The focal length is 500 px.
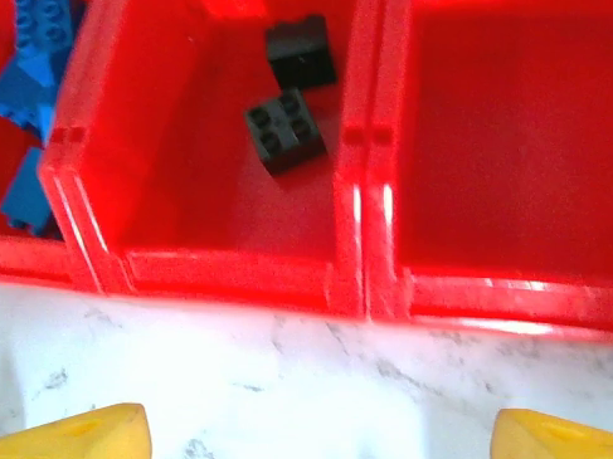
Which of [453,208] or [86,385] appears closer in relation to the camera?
[453,208]

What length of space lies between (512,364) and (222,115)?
195 millimetres

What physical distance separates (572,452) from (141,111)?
21.7 centimetres

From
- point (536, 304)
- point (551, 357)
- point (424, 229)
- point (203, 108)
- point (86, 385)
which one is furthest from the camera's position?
point (203, 108)

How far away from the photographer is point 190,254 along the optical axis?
20.8cm

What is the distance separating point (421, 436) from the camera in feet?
0.67

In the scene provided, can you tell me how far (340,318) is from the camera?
0.20 metres

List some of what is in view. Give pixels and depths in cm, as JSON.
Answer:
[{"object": "bins", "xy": [230, 276], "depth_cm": 20.7}]

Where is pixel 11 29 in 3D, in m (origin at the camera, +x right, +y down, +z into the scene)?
(-0.177, -0.121, 0.303)

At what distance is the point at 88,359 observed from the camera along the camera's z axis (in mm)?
255

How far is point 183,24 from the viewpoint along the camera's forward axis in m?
0.26

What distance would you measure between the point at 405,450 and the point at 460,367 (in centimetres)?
4.2

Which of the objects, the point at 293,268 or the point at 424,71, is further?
the point at 424,71

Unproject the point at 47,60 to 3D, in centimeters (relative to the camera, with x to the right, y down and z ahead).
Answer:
(-13.4, -8.7, 25.9)

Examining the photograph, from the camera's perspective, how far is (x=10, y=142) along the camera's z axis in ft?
1.00

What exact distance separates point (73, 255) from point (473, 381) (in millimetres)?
182

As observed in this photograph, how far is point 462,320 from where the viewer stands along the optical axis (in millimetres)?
185

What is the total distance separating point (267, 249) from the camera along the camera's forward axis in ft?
0.81
